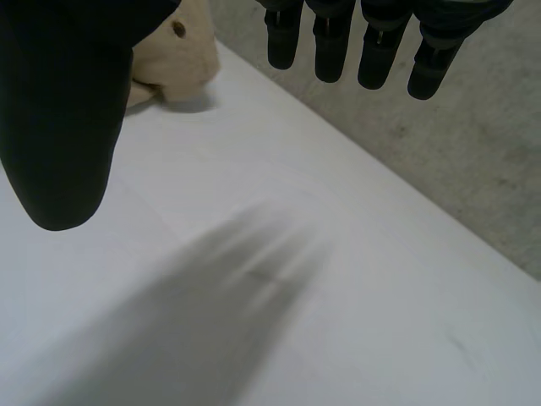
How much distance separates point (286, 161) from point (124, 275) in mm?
289

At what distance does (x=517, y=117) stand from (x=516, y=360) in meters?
0.41

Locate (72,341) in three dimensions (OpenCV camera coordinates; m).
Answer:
(-0.101, 0.073, 0.171)

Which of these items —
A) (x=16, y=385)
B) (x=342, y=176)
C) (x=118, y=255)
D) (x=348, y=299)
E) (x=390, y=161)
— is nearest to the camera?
(x=16, y=385)

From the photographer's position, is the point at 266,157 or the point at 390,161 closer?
the point at 266,157

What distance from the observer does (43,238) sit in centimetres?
20.6

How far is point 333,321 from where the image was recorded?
0.887 ft

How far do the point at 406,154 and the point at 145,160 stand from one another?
1.758 ft

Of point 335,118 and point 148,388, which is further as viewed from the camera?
point 335,118

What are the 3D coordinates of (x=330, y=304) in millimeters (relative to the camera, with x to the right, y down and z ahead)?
(53, 89, 284)

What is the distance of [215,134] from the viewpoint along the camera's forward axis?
1.365 ft

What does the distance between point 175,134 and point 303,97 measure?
17.48 inches

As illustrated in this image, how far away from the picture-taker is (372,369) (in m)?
0.25

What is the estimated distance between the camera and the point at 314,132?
0.61m

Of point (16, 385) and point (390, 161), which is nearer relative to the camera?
point (16, 385)

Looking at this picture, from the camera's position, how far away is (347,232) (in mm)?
392

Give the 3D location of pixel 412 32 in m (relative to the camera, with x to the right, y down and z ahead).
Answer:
(0.264, -0.307, 0.605)

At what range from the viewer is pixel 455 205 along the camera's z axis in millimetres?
651

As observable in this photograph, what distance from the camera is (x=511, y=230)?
0.61 metres

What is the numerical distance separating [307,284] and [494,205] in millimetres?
514

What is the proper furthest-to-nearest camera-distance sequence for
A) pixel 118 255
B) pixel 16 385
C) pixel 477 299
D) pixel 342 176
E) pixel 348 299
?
pixel 342 176
pixel 477 299
pixel 348 299
pixel 118 255
pixel 16 385

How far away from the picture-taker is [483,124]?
592 millimetres

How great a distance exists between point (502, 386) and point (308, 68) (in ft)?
2.07
